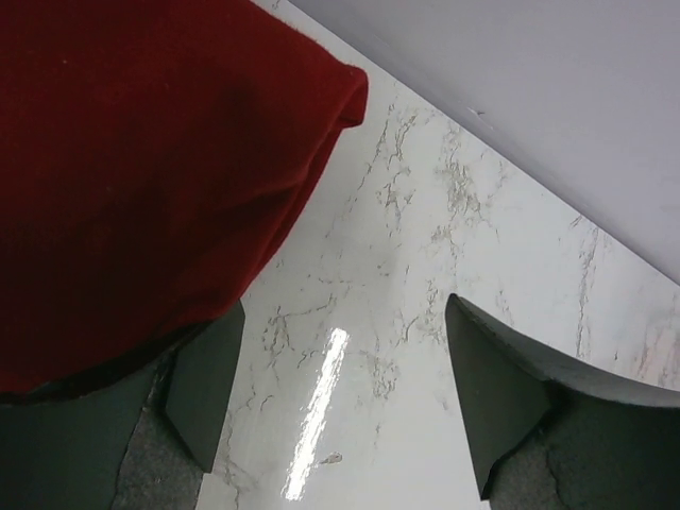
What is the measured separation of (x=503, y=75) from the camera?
171mm

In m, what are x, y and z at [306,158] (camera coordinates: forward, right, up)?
(0.113, -0.011, 0.026)

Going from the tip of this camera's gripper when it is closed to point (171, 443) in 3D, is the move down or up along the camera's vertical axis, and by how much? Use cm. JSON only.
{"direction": "down", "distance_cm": 2.3}

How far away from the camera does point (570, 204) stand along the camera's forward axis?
0.291 m

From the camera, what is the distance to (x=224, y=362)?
12.9 centimetres

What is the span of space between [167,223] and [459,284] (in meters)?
0.159

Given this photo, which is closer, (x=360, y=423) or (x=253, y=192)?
(x=253, y=192)

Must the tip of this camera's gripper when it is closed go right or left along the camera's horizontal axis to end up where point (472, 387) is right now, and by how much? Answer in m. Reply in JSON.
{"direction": "right", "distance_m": 0.038}

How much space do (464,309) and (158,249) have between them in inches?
3.63

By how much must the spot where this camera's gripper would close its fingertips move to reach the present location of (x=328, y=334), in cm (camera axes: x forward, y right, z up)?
(3.1, -0.6, -1.5)

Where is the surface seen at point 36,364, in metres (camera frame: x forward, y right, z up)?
(0.110, -0.082, -0.029)

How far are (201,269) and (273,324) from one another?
52 mm

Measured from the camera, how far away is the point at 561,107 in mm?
180

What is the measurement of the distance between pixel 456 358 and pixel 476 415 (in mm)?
24

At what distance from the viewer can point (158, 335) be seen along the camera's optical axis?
0.399 ft

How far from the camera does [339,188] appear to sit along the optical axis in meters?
0.172

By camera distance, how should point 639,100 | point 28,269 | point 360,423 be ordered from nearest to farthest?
point 28,269 < point 639,100 < point 360,423

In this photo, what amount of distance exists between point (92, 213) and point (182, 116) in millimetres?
34

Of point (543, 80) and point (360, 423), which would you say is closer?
point (543, 80)

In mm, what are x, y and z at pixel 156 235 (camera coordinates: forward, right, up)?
(115, -52, 6)

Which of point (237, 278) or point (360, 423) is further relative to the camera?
point (360, 423)

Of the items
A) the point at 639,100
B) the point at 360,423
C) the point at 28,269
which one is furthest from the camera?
the point at 360,423

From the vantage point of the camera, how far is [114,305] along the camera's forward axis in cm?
11.4

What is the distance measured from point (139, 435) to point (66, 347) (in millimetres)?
51

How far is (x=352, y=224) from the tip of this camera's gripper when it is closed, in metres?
0.044

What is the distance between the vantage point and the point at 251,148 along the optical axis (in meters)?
0.113

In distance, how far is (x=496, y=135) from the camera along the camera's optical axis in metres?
0.223
